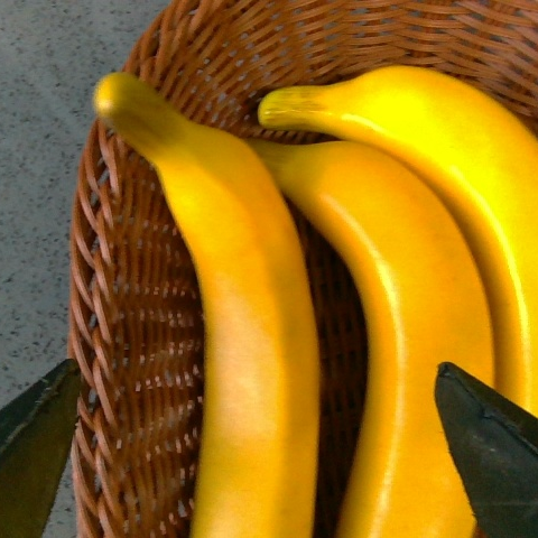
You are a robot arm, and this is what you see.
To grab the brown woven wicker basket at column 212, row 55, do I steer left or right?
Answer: left
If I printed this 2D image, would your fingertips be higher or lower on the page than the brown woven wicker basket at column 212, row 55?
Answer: lower
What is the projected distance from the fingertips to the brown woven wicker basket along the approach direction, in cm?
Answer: ~11.7 cm
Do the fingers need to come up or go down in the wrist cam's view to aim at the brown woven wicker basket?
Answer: up
